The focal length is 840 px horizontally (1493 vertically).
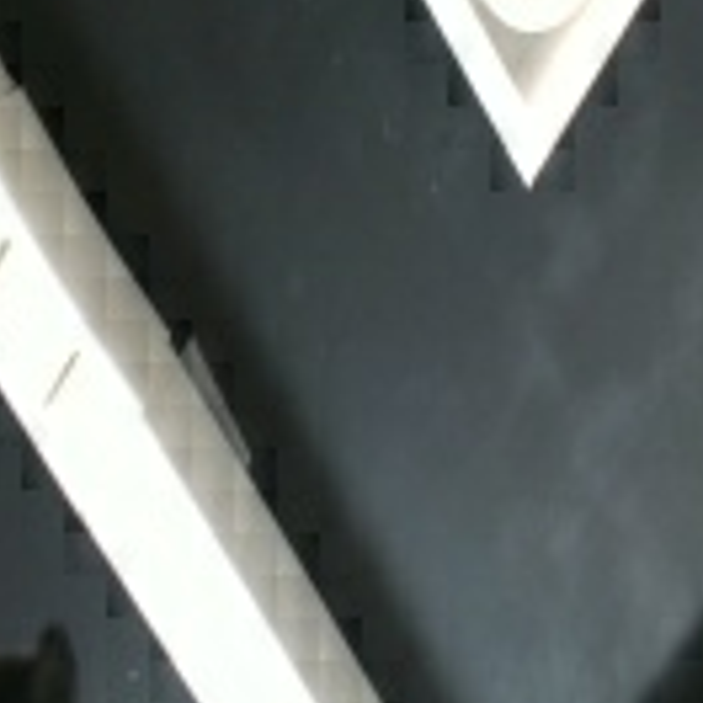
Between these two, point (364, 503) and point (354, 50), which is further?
point (364, 503)

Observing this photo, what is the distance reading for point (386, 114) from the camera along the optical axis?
0.677 ft

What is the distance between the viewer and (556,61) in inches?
6.84

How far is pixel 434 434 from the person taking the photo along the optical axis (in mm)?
222

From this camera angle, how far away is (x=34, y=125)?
0.204 meters

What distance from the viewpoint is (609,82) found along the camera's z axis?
20.5cm

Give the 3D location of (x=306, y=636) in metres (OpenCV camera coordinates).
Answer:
(-0.011, 0.040, 0.214)

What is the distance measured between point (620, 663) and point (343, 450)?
84 mm

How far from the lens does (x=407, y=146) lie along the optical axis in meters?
0.208

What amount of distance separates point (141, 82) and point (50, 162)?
0.078ft

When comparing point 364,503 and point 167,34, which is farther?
point 364,503

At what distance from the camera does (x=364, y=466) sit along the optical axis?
0.223 m

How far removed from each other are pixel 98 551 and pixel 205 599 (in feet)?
0.142

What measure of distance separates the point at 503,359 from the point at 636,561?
0.163 feet

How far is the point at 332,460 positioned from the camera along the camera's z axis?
223 millimetres

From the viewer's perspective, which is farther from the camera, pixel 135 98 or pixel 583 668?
pixel 583 668

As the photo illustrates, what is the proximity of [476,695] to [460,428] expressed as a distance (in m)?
0.044

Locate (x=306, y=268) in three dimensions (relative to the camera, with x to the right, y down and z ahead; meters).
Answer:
(-0.012, -0.012, 0.213)

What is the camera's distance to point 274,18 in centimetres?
20.2

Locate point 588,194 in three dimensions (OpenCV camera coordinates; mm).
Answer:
(60, -22, 210)

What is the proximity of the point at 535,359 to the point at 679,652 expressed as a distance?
0.064 meters
